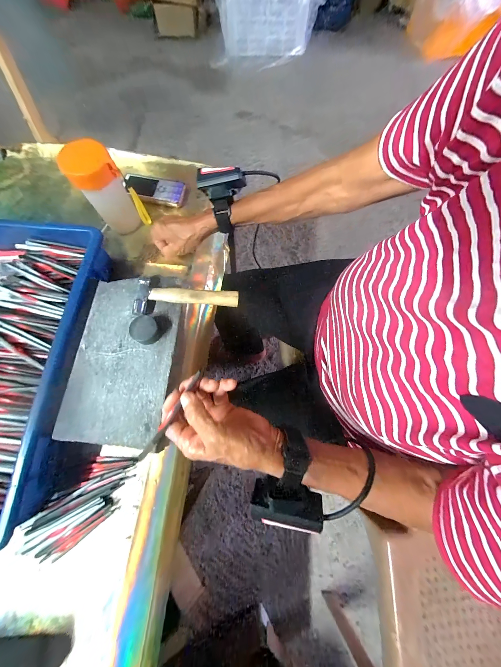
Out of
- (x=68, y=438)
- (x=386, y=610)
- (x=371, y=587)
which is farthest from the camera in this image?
(x=371, y=587)

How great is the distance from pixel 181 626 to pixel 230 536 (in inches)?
8.28

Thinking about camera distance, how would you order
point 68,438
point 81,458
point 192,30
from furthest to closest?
1. point 192,30
2. point 81,458
3. point 68,438

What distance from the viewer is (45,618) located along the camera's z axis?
0.917 ft

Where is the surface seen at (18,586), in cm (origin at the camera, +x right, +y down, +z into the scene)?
(-28.2, 30.7, 28.3)

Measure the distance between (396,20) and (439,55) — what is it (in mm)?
395

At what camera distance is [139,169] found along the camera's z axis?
50.0 centimetres

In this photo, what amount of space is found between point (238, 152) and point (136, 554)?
1.825 metres

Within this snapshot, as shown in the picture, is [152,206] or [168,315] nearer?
[168,315]

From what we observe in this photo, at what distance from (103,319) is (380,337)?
361mm

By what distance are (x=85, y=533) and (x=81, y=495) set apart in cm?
4.8

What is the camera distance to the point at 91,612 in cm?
28.1

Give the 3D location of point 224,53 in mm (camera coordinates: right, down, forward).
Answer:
(-161, -1762, 1470)

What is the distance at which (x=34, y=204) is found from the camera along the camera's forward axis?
46.0 centimetres

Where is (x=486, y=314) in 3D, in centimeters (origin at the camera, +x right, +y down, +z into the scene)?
(14.8, -1.2, 14.7)

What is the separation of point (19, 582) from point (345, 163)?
64.6 centimetres

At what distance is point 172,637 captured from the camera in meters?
0.582

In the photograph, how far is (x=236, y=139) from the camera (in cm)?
141.2

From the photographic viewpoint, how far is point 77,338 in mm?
352

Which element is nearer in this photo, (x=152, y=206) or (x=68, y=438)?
(x=68, y=438)

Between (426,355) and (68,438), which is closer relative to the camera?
(426,355)

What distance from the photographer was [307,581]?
28.62 inches

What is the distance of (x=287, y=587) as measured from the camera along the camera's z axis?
70.0cm
